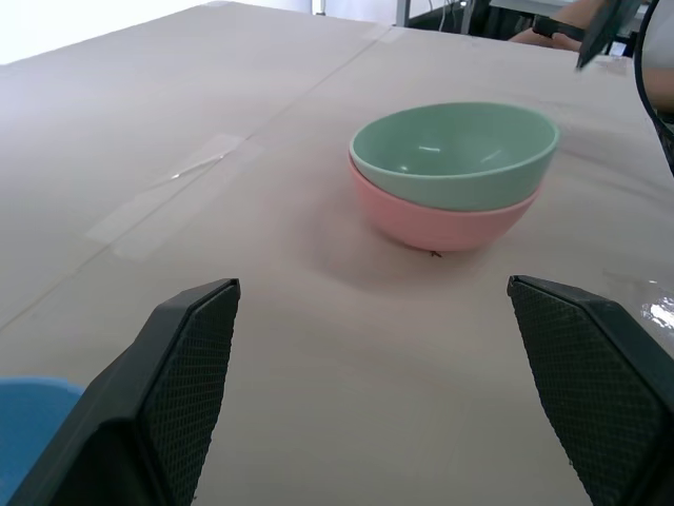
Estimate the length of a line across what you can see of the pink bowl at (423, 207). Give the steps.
True size ≈ 10.0 cm
Opposite edges: (358, 197), (515, 221)
Apparent size = √((515 − 358)² + (221 − 197)²) = 159 px
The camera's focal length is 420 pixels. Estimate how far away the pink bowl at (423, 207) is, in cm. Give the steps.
Depth = focal length × true size ÷ apparent size = 420 × 10.0 ÷ 159 = 26.4 cm
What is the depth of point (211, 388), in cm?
8.1
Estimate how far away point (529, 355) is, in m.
0.095
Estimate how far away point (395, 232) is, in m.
0.274
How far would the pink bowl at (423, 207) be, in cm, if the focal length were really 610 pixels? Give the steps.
Depth = focal length × true size ÷ apparent size = 610 × 10.0 ÷ 159 = 38.4 cm
